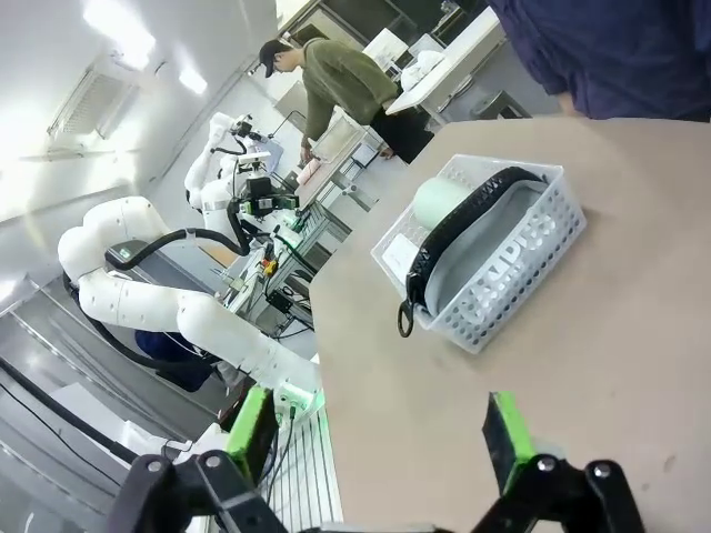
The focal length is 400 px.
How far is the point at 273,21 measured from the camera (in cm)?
496.9

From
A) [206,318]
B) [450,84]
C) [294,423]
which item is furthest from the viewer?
[450,84]

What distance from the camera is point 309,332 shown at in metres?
2.394

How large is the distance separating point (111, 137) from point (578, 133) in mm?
3683

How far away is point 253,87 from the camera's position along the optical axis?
5.641 m

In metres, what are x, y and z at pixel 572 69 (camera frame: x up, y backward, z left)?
(0.282, -0.444, -0.296)

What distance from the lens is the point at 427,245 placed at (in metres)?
0.410

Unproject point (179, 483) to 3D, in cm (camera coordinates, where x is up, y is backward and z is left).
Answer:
(-5.4, -8.8, 4.6)

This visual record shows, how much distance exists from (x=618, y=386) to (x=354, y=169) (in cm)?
501.7

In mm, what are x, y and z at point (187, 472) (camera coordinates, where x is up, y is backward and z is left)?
(-52, -91, 45)

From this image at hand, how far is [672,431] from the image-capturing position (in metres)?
0.191

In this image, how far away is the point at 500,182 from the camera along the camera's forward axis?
0.386 meters

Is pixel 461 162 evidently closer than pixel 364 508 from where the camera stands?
No

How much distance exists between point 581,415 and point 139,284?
2.790 ft

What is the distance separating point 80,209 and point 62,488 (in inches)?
102.47

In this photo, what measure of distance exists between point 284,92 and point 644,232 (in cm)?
629.9

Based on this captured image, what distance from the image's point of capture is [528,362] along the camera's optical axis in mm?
343

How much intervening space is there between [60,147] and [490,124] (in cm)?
289.1

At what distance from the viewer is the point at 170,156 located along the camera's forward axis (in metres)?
5.063

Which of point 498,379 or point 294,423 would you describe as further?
point 294,423

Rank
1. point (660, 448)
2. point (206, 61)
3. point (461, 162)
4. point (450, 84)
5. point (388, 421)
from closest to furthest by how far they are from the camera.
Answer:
point (660, 448), point (388, 421), point (461, 162), point (450, 84), point (206, 61)

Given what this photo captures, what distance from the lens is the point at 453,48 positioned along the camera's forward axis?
1.785 metres

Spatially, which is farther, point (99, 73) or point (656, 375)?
point (99, 73)
